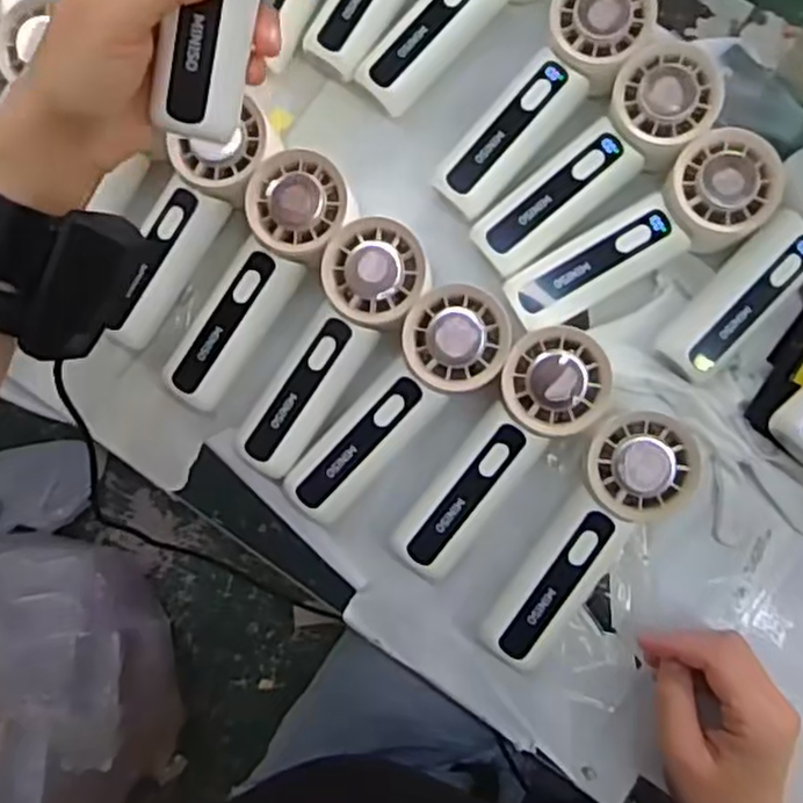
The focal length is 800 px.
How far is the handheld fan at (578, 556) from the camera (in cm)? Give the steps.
Edges: (679, 423), (482, 640)
True span ≈ 15.7 cm
Span in pixels = √((679 − 482)² + (640 − 423)²) = 293 px
Depth = focal length × true span ÷ span in pixels = 800 × 15.7 ÷ 293 = 42.9 cm
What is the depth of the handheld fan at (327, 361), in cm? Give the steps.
Edges: (406, 226), (238, 450)
True span ≈ 15.6 cm
Span in pixels = √((406 − 238)² + (450 − 226)²) = 280 px
Depth = focal length × true span ÷ span in pixels = 800 × 15.6 ÷ 280 = 44.6 cm
